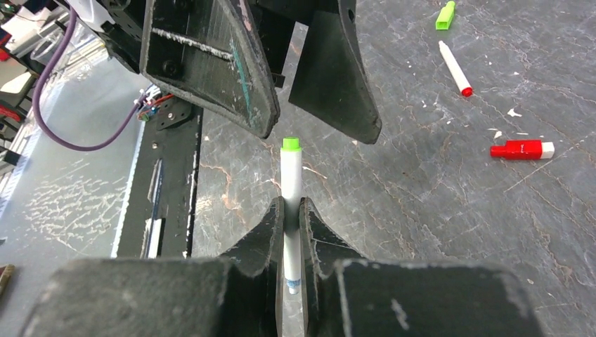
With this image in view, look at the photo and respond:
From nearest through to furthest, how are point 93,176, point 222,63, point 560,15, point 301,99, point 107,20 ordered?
point 222,63 < point 301,99 < point 560,15 < point 107,20 < point 93,176

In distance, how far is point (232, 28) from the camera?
0.120 metres

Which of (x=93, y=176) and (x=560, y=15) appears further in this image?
(x=93, y=176)

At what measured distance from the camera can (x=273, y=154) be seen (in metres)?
0.364

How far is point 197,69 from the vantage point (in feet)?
0.468

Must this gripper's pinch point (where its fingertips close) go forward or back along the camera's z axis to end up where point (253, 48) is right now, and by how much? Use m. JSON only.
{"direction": "back", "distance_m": 0.034}

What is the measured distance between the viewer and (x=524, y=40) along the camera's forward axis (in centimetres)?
29.6

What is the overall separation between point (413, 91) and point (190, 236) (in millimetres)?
300

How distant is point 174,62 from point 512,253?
255 mm

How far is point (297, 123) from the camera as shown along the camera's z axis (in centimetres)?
37.1

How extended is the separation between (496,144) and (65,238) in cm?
57.4

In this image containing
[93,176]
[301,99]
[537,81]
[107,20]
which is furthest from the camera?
[93,176]

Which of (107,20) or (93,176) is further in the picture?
(93,176)

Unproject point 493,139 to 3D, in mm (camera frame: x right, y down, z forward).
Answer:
(172, -26, 263)

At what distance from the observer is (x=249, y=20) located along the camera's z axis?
0.121 meters

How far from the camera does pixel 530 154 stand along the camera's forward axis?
9.32 inches

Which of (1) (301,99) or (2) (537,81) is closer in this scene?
(1) (301,99)

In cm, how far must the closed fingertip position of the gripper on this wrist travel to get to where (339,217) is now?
14.9

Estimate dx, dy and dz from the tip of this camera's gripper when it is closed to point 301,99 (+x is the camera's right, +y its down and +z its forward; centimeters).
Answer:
(0.5, -6.3, 4.9)

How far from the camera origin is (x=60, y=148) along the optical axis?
0.613 meters

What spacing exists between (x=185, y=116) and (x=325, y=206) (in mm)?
283

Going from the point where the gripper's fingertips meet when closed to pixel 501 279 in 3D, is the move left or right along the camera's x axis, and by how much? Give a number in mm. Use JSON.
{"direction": "right", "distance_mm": 25}

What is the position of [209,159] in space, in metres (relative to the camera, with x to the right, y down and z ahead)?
(-0.117, -0.013, 0.408)

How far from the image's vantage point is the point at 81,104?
67.5cm

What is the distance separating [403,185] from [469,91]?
0.112 meters

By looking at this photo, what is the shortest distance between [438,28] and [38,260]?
2.108 feet

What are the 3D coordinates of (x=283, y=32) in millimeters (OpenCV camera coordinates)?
(-9, -91, 201)
